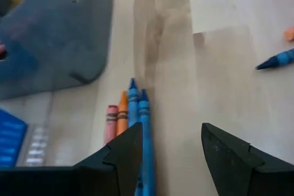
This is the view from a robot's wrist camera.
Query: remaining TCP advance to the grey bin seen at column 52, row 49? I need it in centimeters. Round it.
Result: 3 centimeters
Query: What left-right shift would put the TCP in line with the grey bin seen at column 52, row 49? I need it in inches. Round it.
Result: left by 3 inches
